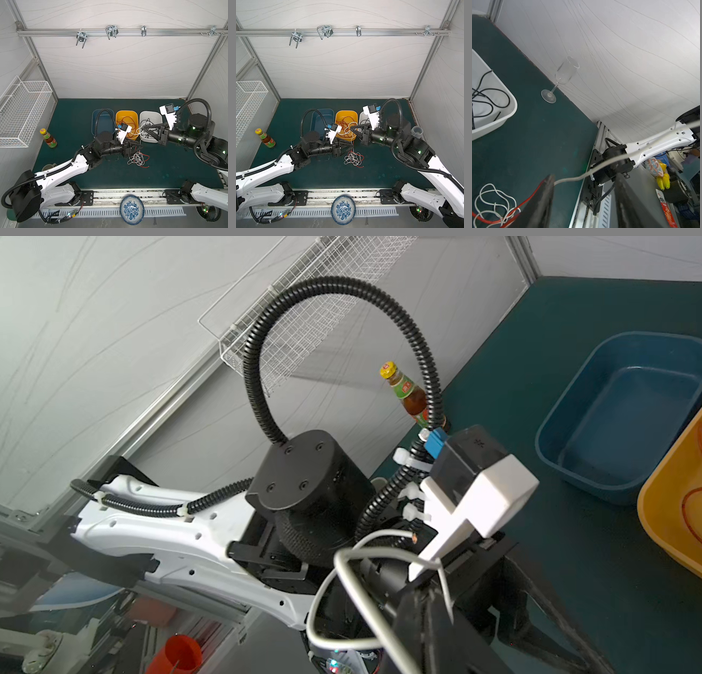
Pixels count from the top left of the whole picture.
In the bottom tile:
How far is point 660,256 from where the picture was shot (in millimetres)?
531

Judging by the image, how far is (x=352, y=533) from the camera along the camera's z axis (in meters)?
0.254

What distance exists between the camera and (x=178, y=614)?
0.882 metres

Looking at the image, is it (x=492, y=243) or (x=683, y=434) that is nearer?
(x=683, y=434)

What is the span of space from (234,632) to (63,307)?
63.3 cm

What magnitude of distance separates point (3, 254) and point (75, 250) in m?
0.075

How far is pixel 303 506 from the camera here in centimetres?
23.2

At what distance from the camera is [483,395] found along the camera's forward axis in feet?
2.375

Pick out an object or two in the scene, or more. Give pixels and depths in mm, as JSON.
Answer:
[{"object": "blue bin", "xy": [615, 409], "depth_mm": 498}]

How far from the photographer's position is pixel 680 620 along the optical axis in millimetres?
341

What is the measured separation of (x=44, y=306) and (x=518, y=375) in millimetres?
787

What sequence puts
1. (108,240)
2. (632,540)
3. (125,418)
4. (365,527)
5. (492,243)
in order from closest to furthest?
(365,527) → (632,540) → (108,240) → (125,418) → (492,243)

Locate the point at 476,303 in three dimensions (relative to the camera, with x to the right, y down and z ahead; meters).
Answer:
(0.303, -0.339, 0.793)

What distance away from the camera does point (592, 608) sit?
1.328 ft

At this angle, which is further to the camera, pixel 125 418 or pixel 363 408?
pixel 363 408

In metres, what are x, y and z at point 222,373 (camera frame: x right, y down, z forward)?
(-0.224, -0.142, 0.692)

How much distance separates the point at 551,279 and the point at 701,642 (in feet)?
2.467

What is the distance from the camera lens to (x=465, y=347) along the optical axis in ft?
2.706
